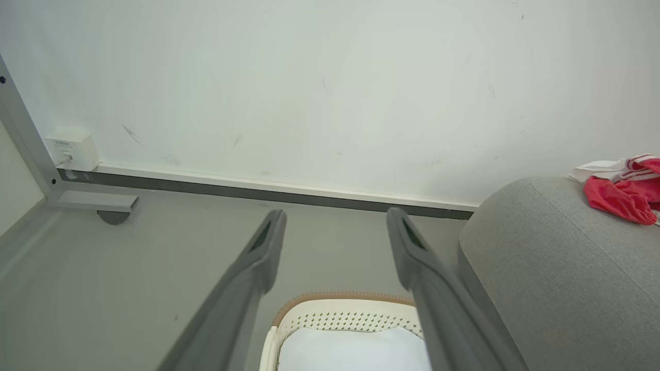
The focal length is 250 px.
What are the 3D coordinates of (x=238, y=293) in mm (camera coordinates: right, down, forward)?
(-25, 27, 70)

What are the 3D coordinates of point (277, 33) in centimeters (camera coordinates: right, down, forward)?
(-11.3, -35.1, 53.4)

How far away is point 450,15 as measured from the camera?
0.531 m

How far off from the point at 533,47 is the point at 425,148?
0.336m

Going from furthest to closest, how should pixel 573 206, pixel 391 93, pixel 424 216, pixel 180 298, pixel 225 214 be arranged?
pixel 424 216 → pixel 225 214 → pixel 391 93 → pixel 180 298 → pixel 573 206

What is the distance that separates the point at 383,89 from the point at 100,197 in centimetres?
74.5

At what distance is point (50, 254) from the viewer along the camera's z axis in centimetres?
53.9

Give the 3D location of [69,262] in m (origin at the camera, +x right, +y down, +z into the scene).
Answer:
(-0.579, 0.148, 0.534)

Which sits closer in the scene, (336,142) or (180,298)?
(180,298)

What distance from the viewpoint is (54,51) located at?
0.517 m

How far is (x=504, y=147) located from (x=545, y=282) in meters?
0.464

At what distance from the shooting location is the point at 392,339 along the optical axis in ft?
1.567

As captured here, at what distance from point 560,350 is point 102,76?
1.058m

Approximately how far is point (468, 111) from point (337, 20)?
41.2 cm

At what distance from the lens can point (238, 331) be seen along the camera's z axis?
0.064 metres

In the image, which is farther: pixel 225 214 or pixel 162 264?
pixel 225 214

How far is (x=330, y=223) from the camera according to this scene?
2.576 ft

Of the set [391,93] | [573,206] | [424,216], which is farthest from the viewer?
[424,216]

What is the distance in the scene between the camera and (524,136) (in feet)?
2.389

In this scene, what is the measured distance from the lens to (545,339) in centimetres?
41.1

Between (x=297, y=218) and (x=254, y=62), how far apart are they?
1.420 ft

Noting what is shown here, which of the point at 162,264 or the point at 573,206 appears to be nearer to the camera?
the point at 573,206

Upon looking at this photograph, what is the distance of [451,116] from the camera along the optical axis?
2.225 ft
